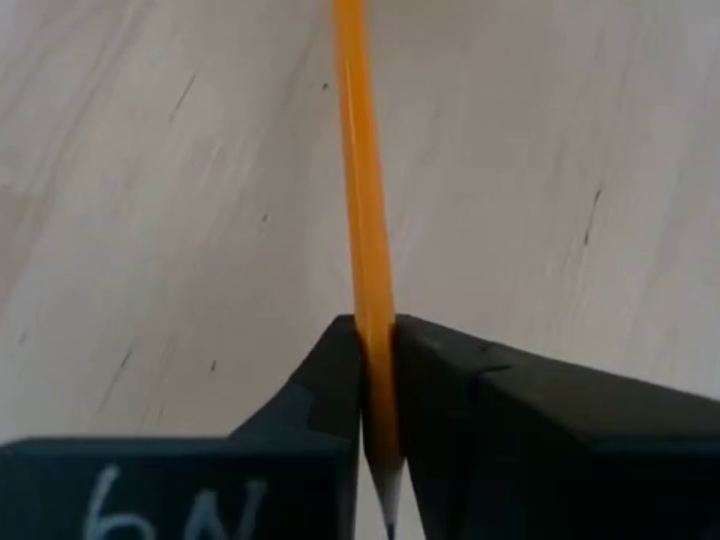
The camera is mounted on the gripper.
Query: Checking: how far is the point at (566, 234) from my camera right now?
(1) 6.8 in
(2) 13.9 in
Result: (1)
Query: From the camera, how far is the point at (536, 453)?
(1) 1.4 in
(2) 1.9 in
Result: (2)
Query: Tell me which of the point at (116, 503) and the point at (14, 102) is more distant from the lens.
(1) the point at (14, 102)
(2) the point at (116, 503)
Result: (1)
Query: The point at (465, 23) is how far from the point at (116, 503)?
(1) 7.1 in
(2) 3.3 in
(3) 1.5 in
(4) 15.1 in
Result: (1)
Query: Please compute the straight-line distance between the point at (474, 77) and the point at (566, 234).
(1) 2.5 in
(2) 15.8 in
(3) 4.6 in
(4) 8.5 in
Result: (1)
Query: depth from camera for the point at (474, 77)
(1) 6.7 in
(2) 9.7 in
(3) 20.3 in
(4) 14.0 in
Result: (1)
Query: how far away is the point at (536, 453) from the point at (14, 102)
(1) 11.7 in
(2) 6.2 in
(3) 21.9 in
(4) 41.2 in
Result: (2)
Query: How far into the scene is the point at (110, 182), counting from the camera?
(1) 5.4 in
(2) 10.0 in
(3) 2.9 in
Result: (1)
